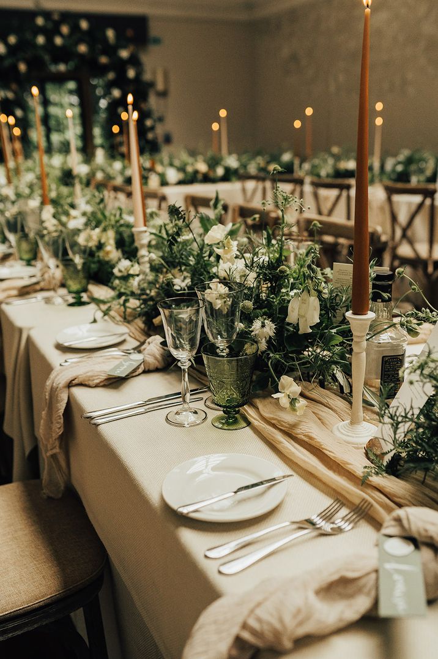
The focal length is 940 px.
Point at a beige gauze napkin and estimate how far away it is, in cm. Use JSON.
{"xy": [60, 400], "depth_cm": 144.7}
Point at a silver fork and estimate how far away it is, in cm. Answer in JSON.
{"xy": [320, 529], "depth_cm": 106.3}
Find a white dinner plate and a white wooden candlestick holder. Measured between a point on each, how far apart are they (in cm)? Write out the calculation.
White dinner plate: at (221, 482), depth ≈ 115.4 cm
White wooden candlestick holder: at (358, 364), depth ≈ 122.4 cm
Offset across the image ≈ 22.8 cm
Depth offset = 122.4 − 115.4 = 7.0 cm
Distance = √(offset across the image² + depth offset²) = √(22.8² + 7.0²) = 23.9 cm
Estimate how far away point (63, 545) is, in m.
1.415
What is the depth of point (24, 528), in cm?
146.2
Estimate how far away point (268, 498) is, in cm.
111.4
